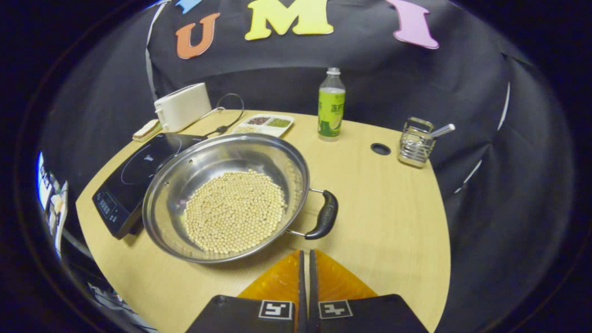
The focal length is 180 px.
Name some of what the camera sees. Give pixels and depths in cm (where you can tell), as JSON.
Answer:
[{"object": "induction cooktop", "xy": [128, 184]}, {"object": "pot", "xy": [224, 197], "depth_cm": 28.0}]

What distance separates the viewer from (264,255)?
0.22m

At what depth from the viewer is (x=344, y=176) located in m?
0.36

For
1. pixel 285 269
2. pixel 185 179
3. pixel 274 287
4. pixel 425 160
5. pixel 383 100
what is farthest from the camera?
pixel 383 100

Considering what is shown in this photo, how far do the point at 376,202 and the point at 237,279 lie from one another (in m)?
0.27

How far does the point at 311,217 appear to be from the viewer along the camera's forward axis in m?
0.28

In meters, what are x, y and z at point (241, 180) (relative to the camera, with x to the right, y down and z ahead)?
(-0.098, 0.026, 0.310)

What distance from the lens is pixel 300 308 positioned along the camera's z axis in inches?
2.43

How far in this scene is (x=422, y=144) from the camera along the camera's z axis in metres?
0.34

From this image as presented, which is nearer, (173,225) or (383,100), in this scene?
(173,225)

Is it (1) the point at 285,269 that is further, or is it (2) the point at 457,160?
(2) the point at 457,160

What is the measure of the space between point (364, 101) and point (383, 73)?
14.6 cm

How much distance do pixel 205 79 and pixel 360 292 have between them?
3.154 feet

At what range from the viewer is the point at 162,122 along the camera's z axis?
52.1 centimetres

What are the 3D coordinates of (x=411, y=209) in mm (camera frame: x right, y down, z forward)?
(212, 86, 272)

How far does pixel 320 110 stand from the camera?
42.5 centimetres

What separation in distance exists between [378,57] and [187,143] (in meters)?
0.66

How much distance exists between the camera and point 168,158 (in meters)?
0.35
